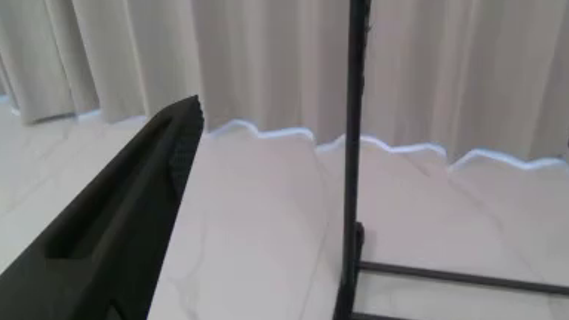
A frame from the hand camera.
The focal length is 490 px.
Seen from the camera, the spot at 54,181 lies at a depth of 1.38m.
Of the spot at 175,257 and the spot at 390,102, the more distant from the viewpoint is the spot at 390,102.
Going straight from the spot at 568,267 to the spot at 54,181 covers 1.33m.
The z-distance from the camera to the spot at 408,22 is 1.26m.
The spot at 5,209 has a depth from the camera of 1.30m.
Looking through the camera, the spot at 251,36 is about 1.41m away.
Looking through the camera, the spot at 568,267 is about 1.08m away.
